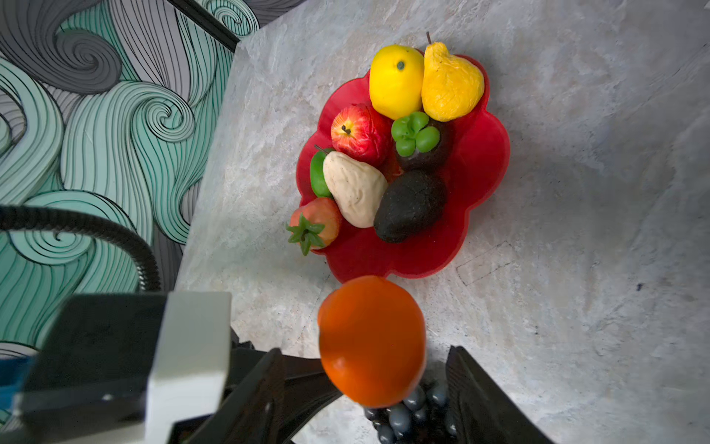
Q1. On which side of the gripper does the yellow fruit at [398, 62] appear in the picture, right or left?
A1. right

Q2. compared to the red apple, is the round orange plastic fruit at [353, 335] closer to or farther from the camera?
A2. closer

Q3. To land on the yellow fruit at [398, 62], should the red flower-shaped fruit bowl at [358, 255] move up or down on screen?
A3. up

Q4. quick depth q: does the round orange plastic fruit at [353, 335] need to go farther from the cam or closer to the cam to get to the red flower-shaped fruit bowl at [358, 255]?
A4. farther

Q5. quick one: in the image, would the red flower-shaped fruit bowl at [358, 255] go down or up to get to the red apple?
A5. up

Q6. Measured from the camera's view, what's the offset of the round orange plastic fruit at [353, 335] from the yellow fruit at [398, 62] in left/right, up/down and forward/back? In m, please. Round it.
A6. 0.03 to the left, 0.18 down, 0.13 back

